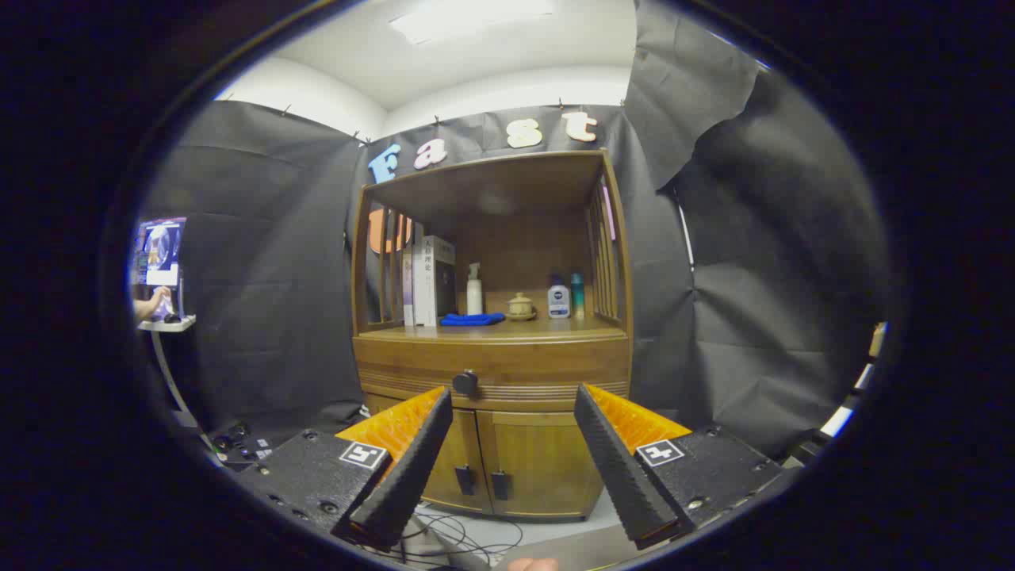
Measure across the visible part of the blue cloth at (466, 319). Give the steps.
Actual span: about 18.9 cm
Edges: (441, 320), (503, 318)
Apparent span = sqrt((503 - 441)^2 + (320 - 318)^2) = 62 px
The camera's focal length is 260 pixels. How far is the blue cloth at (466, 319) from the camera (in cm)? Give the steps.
Distance from the camera = focal length * actual span / apparent span = 260 * 18.9 / 62 = 79.3 cm
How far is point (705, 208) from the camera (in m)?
0.729
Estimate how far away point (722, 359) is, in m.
0.648
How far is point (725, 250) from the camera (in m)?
0.659
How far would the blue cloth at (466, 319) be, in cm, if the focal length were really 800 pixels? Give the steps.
Distance from the camera = focal length * actual span / apparent span = 800 * 18.9 / 62 = 243.9 cm
